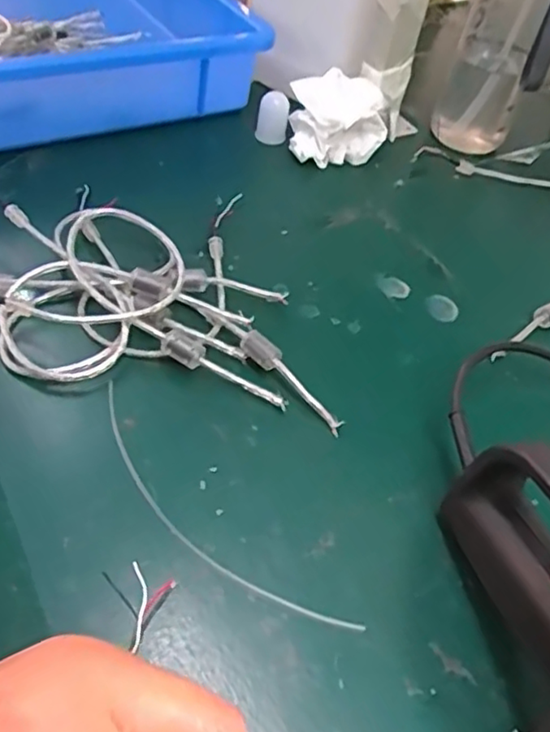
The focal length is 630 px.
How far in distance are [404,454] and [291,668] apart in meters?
0.142

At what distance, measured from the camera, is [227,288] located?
43.9 cm

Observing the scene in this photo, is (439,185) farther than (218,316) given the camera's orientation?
Yes

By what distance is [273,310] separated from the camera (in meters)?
0.438

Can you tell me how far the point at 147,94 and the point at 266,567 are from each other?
403 millimetres

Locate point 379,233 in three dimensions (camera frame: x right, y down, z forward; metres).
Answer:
(0.085, -0.109, 0.514)

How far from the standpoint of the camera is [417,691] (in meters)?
0.305

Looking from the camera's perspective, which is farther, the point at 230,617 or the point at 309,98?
the point at 309,98

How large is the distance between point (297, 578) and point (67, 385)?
176mm

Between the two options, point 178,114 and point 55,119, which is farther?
point 178,114

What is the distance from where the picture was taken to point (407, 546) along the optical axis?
13.88 inches

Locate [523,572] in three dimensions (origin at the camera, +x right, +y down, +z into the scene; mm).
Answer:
(111, 93, 291)

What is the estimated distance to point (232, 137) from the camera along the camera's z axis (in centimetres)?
57.4

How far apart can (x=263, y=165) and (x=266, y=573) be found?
14.78 inches

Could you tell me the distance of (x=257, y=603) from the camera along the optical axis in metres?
0.319

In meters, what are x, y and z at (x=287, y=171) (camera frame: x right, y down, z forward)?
(0.011, -0.178, 0.569)

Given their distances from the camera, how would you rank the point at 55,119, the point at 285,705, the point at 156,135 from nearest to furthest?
the point at 285,705
the point at 55,119
the point at 156,135

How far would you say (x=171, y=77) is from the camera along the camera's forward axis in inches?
20.72

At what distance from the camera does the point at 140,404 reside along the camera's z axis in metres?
0.380

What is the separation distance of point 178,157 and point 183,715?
479 mm

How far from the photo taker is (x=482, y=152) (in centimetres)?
61.2

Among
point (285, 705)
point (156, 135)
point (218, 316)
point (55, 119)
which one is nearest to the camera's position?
point (285, 705)

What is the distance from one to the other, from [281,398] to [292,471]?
0.156 feet
